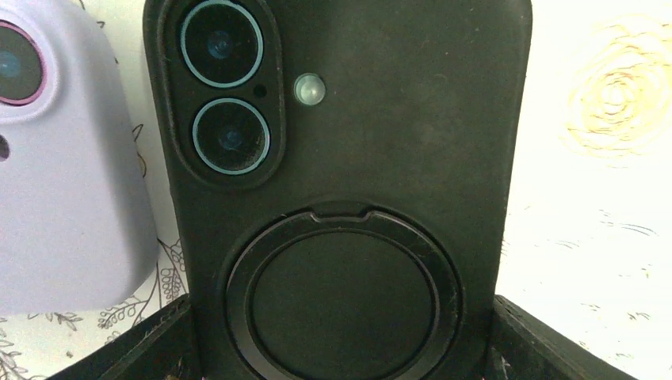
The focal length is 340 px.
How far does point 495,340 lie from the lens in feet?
0.266

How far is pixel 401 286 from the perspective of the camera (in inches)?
2.99

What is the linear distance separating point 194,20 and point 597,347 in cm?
13.6

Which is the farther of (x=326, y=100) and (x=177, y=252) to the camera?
(x=177, y=252)

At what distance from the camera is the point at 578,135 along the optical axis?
0.084 meters

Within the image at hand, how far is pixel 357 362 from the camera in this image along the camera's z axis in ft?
0.266

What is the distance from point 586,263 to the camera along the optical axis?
0.094 metres

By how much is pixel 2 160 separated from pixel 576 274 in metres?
0.146

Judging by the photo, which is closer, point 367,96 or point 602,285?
point 367,96

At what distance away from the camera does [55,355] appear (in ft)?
0.341

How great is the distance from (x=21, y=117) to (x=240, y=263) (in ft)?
0.183

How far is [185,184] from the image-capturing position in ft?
0.229

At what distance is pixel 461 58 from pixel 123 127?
77 millimetres

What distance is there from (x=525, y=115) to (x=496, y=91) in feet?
0.076

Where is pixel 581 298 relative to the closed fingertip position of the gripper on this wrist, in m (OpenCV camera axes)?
(0.068, -0.003, 0.002)

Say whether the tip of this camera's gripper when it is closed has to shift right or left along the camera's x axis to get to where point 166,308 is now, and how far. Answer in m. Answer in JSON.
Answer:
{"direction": "left", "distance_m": 0.042}

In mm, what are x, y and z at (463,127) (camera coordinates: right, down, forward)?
(25, -12, 67)

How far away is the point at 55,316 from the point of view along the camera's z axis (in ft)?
0.328

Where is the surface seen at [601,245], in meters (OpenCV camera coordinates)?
(0.072, 0.016, 0.093)

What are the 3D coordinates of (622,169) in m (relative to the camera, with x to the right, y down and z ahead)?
(0.073, -0.005, 0.087)

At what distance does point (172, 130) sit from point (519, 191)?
8.3 cm

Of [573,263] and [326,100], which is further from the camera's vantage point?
[573,263]

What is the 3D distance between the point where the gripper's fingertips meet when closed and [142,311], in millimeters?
59

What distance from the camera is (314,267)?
0.075 metres
